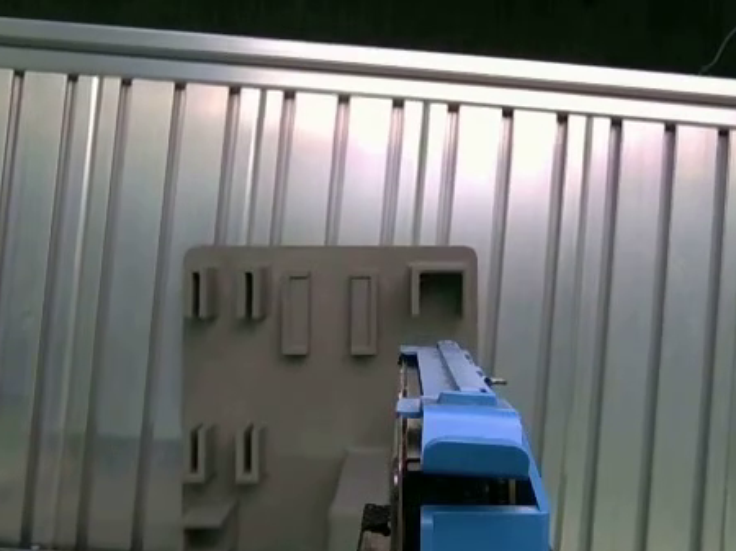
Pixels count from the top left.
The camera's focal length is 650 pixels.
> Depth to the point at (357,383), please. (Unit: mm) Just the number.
456
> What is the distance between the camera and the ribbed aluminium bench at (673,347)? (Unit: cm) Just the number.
45.3
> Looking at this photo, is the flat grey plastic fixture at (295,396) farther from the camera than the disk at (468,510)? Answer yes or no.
yes
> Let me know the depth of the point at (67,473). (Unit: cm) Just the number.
47.7
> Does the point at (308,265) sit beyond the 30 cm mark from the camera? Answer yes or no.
yes
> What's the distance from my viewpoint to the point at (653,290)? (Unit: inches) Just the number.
17.9
